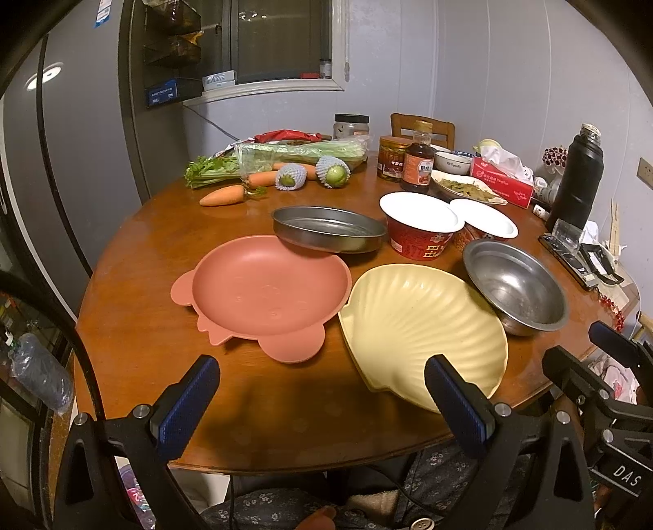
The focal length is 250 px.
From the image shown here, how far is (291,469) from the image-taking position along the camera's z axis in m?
0.128

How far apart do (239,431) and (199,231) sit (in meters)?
0.297

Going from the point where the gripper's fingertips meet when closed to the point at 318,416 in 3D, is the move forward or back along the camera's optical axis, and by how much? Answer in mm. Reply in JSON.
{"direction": "forward", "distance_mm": 26}

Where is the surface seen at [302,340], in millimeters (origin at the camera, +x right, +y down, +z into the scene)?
(-15, 39, 171)

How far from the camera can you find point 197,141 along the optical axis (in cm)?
113.7

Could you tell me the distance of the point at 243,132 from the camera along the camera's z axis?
3.905 ft

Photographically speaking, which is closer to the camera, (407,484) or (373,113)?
(407,484)

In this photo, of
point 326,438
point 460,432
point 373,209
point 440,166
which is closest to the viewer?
point 460,432

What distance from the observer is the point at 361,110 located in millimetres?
1221

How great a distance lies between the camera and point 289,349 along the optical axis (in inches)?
6.50

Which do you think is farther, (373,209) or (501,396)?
(373,209)

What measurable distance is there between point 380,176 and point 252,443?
1.814 ft

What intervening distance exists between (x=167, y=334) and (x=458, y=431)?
0.238 m

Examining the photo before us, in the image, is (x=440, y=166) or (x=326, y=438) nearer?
(x=326, y=438)

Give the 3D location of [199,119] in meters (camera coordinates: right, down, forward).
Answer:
(-0.702, -0.933, 1.054)

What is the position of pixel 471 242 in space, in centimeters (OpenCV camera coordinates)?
(16.8, -4.8, 24.9)

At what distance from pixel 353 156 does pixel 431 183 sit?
194 millimetres

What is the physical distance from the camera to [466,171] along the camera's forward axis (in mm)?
539

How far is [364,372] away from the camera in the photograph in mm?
156

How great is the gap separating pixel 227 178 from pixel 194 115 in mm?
1038

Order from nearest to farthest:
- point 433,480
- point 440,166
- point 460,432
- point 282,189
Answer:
point 460,432, point 433,480, point 282,189, point 440,166

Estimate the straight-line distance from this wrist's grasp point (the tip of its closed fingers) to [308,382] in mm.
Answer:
61

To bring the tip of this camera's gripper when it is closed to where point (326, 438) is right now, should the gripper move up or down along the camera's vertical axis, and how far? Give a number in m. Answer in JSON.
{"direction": "down", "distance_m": 0.068}

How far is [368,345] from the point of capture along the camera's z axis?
0.625ft

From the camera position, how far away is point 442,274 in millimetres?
229

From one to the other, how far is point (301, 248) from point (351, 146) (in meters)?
0.345

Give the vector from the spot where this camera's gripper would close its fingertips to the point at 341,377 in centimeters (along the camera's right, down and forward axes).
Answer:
(1.3, 3.6, 5.0)
